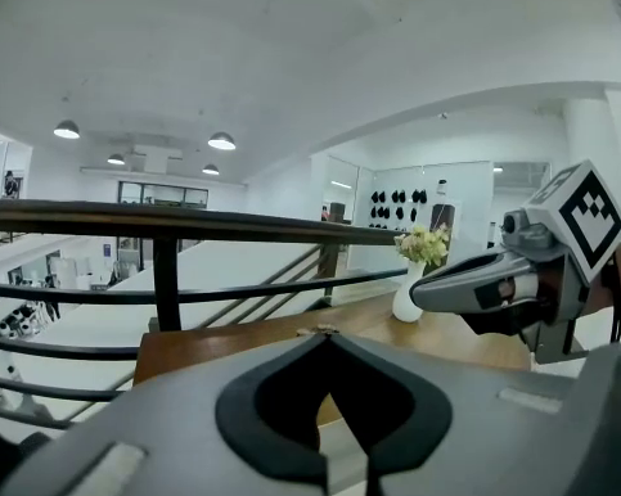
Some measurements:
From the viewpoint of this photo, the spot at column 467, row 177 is 2.603 m away.
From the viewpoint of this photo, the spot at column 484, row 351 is 0.382 m away.
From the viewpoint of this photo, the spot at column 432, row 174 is 3.142 m away.
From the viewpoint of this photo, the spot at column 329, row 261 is 2.554 m away.
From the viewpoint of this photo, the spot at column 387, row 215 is 4.006 m away.
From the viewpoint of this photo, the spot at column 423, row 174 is 3.297 m away.
